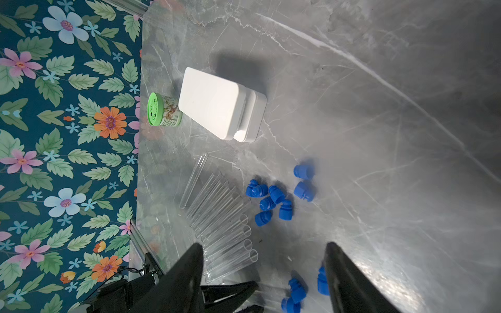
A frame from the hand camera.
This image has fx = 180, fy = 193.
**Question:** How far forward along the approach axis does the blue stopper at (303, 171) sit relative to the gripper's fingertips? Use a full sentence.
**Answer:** Counting only the direction the gripper points, the blue stopper at (303, 171) is ahead of the jaw tips by 9.6cm.

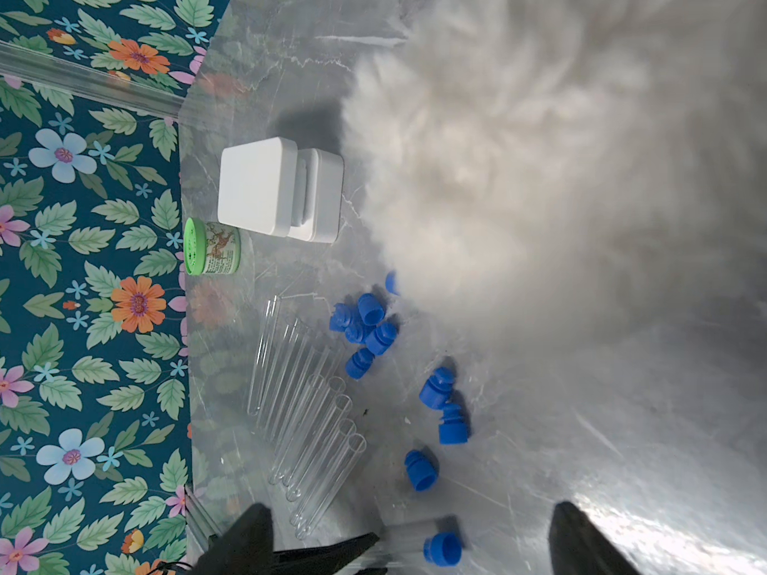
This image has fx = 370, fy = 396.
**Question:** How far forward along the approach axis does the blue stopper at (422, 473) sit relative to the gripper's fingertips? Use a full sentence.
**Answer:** Counting only the direction the gripper points, the blue stopper at (422, 473) is ahead of the jaw tips by 9.7cm.

